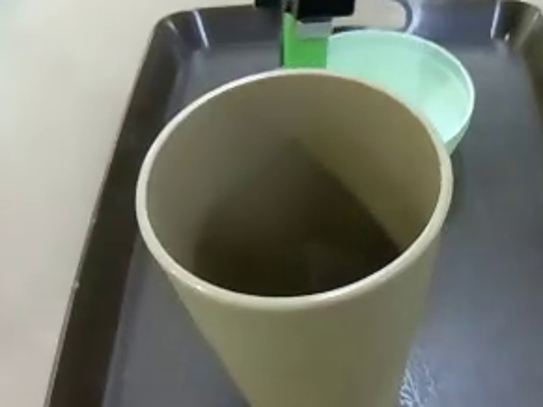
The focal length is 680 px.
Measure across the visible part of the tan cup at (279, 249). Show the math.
Actual size ≈ 10.7 cm
Edges: (243, 394), (324, 72)
Size in pixels = √((324 − 243)² + (394 − 72)²) = 332 px
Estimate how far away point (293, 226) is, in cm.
26.4
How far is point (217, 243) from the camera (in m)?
0.239
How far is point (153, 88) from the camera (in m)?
0.442
